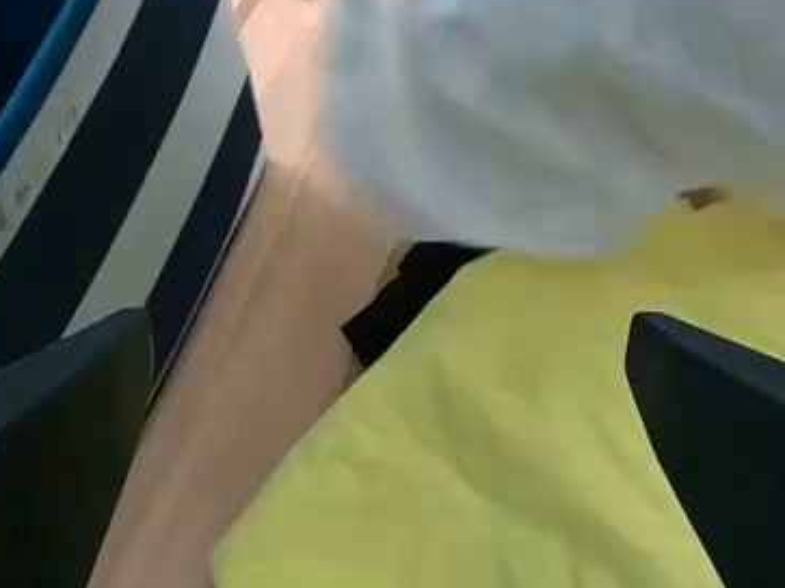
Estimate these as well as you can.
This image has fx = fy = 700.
(1) quick check: the dark cloth at [431, 264] left or right of the tool tip
Solution: right
(2) quick check: the yellow cloth at [470, 493] left or right of the tool tip
Solution: right
(3) Please tell me how far I should go up or down in the end effector's frame to center on the yellow cloth at [470, 493]. Measure in centimeters.
Solution: down by 18.3
(4) what's the forward distance to the yellow cloth at [470, 493] from the fingertips along the gripper's pointing direction
Measure in centimeters. Leave out the unit.
Solution: 18.0
